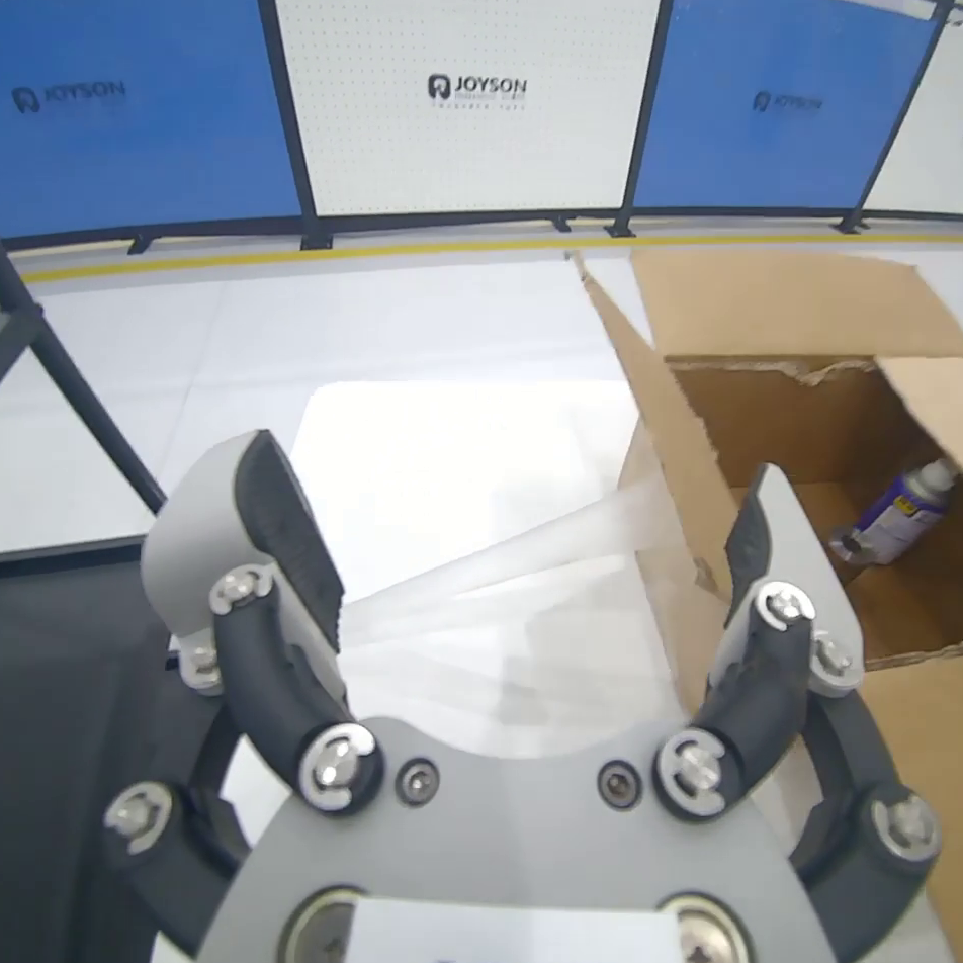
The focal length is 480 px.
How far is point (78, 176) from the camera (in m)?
1.818
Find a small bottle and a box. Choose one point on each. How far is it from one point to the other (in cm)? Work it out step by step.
Small bottle: pixel (897, 511), depth ≈ 38.5 cm
Box: pixel (790, 302), depth ≈ 39.8 cm
Gap across the image ≈ 19.2 cm
Depth gap = 39.8 - 38.5 = 1.3 cm
Distance = sqrt(gap across the image^2 + depth gap^2) = sqrt(19.2^2 + 1.3^2) = 19.2 cm
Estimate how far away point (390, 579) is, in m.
0.403
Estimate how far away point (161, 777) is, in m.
0.072
